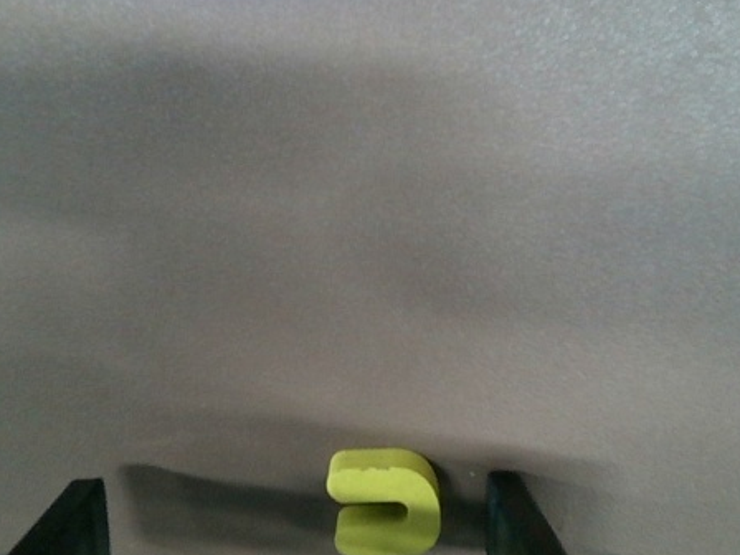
Given the spot at pixel <583, 106> and the spot at pixel <640, 451>, the farther one from the lens is the spot at pixel <640, 451>.
From the lens, the spot at pixel <339, 101> is about 0.123 m away.
The camera sees the spot at pixel <716, 299> at a depth of 0.130 m.
The estimated depth of the spot at pixel <63, 189> from the camera is 0.132 m.
The picture puts the spot at pixel <253, 68> at a depth of 0.122 m.
The spot at pixel <139, 28> has a depth from the camera of 0.122 m.
The spot at pixel <640, 451> lies at a distance from the spot at pixel <139, 28> of about 0.136 m.
